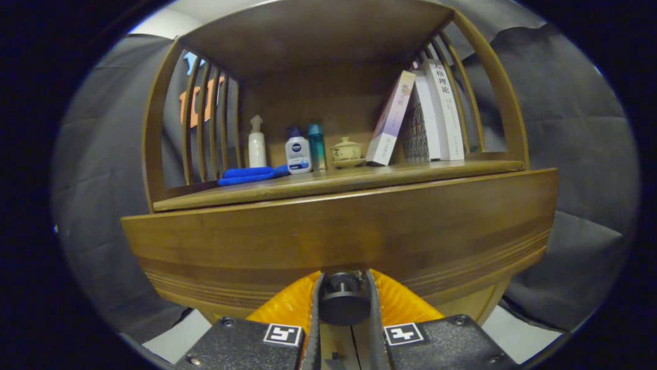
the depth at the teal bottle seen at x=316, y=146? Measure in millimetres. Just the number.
510
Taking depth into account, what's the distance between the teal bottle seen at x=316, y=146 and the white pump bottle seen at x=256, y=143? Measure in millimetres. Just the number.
160
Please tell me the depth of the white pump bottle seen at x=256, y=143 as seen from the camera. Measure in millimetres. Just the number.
490
